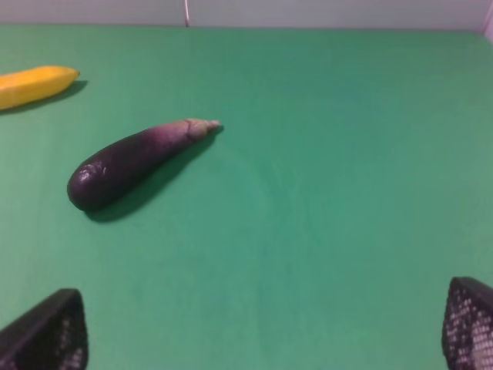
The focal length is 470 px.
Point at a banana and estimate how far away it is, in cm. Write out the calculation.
Location: (36, 84)
Edges: (34, 68), (41, 98)
Apparent span = √((41 - 34)² + (98 - 68)²) = 31 px
Real span ≈ 3.3 cm
Depth = focal length · real span / apparent span = 470 · 3.3 / 31 = 50.0 cm
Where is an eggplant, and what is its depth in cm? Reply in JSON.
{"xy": [110, 173], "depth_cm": 43.1}
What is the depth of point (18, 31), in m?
0.641
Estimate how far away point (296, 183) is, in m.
0.484
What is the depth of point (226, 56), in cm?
62.6
